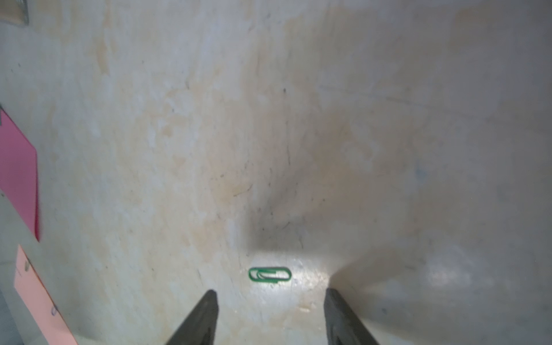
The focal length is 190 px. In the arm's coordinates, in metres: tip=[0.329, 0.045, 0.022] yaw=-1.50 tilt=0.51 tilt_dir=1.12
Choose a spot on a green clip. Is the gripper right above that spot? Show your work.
Green clip: pixel (270, 274)
Spot straight below the gripper: (282, 281)
Offset right in the image: about -0.007 m
Offset up in the image: about 0.001 m
Image right, in the arm's axes = (cos(yaw), sin(yaw)) = (cos(-1.50), sin(-1.50)) = (0.071, -0.997)
Image up, in the arm's axes = (-sin(yaw), cos(yaw)) = (0.997, 0.071)
Move = offset right * image right + offset up * image up = -0.007 * (0.071, -0.997) + 0.001 * (0.997, 0.071) = (0.001, 0.007) m
Target = tip + move = (0.329, 0.045) + (0.001, 0.007) = (0.330, 0.052) m
Distance to move = sqrt(0.001^2 + 0.007^2) = 0.007 m
Lined up (within 0.02 m)? 0.007 < 0.02, so yes
